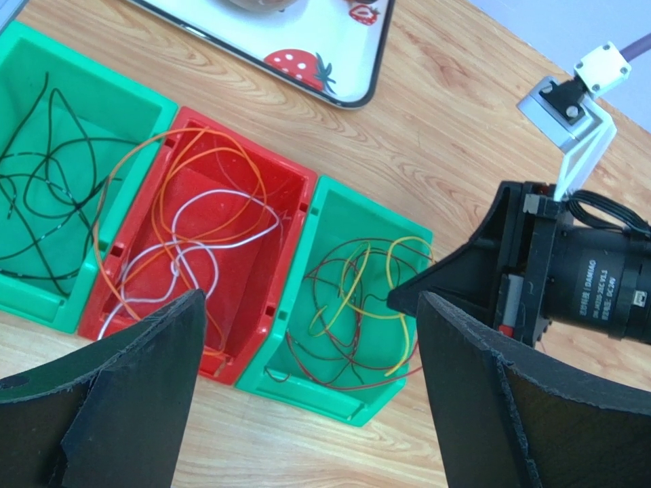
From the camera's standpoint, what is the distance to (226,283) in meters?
0.39

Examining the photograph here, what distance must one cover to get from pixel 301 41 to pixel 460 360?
1.539ft

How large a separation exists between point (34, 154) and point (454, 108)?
480mm

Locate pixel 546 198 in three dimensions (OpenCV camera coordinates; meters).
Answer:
(0.112, -0.023, 0.226)

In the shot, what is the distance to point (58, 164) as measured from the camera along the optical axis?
35.1 cm

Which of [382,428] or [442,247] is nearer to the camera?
[382,428]

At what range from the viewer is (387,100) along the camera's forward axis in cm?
53.3

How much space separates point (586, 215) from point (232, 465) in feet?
1.03

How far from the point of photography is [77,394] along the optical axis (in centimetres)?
6.7

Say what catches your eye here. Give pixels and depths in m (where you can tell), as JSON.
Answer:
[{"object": "red bin", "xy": [280, 254], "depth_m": 0.336}, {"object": "dark cable", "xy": [26, 202]}]

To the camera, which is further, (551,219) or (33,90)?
(33,90)

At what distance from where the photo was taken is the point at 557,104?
0.23 m

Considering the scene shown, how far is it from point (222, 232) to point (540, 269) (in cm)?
26.6

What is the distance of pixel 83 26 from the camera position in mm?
394

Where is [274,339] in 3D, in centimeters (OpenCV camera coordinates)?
(-3.7, 6.9, 31.5)

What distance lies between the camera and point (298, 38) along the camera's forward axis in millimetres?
494

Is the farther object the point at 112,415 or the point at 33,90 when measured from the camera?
the point at 33,90

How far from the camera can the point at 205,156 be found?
368 mm
